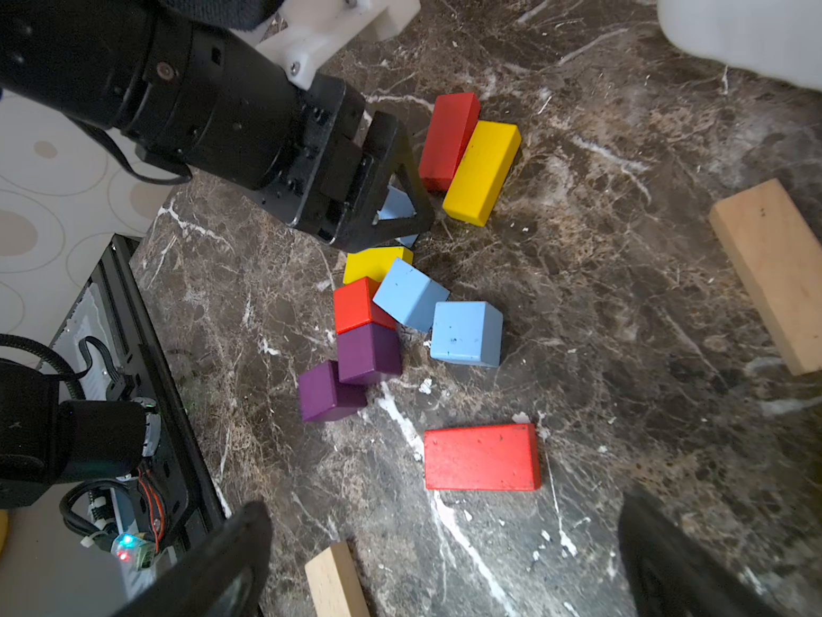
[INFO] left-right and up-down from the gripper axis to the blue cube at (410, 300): left 20 mm, up 2 mm
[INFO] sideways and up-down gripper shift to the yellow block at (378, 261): left 47 mm, up 8 mm
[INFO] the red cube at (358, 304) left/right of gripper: left
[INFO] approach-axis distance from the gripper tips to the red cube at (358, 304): 142 mm
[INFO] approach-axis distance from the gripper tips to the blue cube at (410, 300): 127 mm
